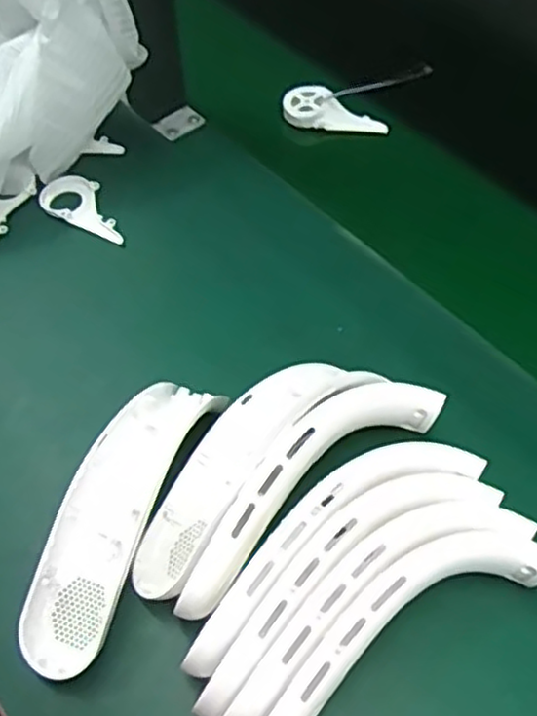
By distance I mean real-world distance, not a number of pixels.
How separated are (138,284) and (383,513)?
0.272 m

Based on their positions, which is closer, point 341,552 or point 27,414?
point 341,552

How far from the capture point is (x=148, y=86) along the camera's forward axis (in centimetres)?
62.5

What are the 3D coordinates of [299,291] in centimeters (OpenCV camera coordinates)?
(2.3, -4.9, 54.8)

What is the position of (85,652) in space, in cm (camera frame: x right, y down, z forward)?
(-10.3, 16.6, 38.8)

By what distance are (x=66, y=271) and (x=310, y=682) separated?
0.368 metres

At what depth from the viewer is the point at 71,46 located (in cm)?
56.0

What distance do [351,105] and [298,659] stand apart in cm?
48.9

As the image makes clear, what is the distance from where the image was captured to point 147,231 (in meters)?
0.590

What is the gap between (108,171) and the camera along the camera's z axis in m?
0.637

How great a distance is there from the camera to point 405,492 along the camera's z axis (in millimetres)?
402

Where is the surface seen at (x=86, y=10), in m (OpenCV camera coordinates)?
(-0.140, -0.264, 0.556)

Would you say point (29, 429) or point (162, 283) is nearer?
point (29, 429)

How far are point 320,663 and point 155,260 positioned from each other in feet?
1.113

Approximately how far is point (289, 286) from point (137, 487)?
199mm

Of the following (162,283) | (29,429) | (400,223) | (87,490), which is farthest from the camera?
(400,223)

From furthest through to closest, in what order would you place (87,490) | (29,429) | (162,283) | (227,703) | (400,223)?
(400,223), (162,283), (29,429), (87,490), (227,703)

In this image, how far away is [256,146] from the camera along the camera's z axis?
0.664 metres

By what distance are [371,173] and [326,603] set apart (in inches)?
16.38

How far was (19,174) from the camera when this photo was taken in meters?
0.610

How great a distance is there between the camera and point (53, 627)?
39.8 centimetres

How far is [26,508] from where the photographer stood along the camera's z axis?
44.5 centimetres

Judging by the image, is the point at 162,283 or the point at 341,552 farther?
the point at 162,283
